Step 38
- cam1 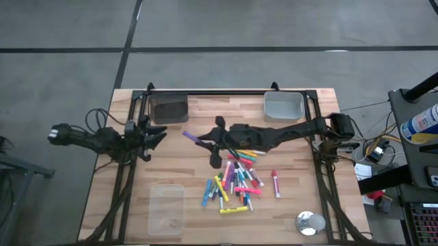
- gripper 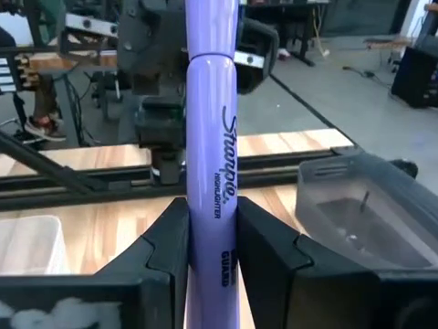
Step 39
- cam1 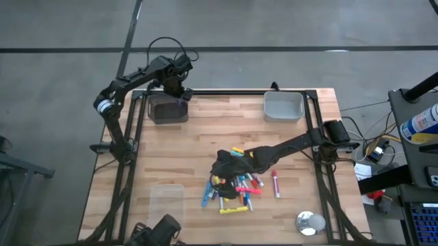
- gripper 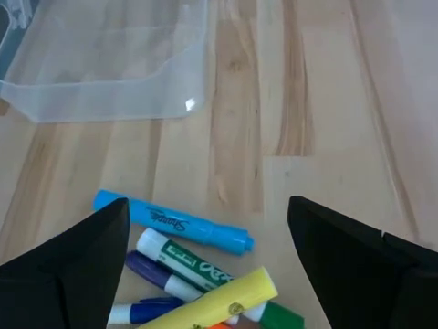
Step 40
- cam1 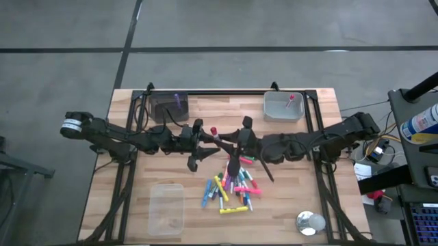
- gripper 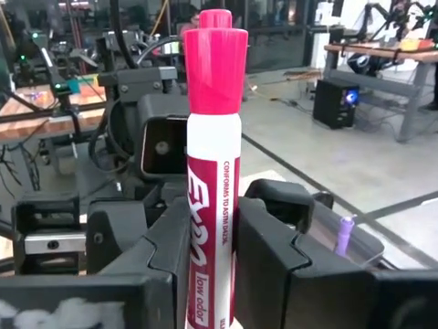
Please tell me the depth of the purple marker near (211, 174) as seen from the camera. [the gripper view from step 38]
around 9.3 cm
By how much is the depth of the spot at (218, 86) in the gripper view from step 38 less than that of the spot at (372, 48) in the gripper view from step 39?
20.2 cm
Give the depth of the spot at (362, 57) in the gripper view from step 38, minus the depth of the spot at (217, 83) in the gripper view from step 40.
443.6 cm
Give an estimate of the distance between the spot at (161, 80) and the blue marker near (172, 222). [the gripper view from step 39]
around 10.4 cm
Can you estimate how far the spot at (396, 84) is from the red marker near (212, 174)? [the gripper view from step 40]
around 357.1 cm
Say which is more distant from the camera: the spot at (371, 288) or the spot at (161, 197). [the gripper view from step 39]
the spot at (161, 197)
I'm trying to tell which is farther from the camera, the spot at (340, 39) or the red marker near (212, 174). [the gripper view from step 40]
the spot at (340, 39)
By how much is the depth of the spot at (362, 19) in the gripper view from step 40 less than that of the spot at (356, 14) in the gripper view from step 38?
118.6 cm
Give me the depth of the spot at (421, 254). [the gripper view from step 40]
around 177.3 cm
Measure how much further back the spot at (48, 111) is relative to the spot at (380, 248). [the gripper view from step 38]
around 144.3 cm
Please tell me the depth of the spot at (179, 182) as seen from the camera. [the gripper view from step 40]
around 20.1 cm
